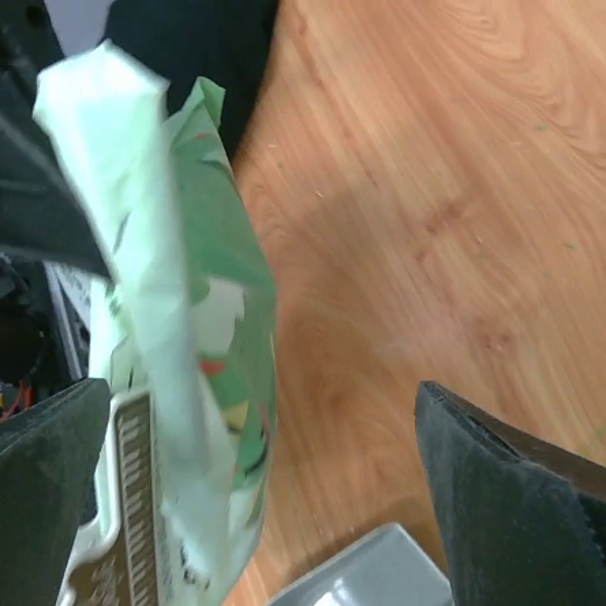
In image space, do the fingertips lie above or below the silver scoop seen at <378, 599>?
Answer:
The fingertips appear above the silver scoop seen at <378, 599> in the frame.
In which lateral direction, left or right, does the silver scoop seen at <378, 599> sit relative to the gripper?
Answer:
The answer is right.
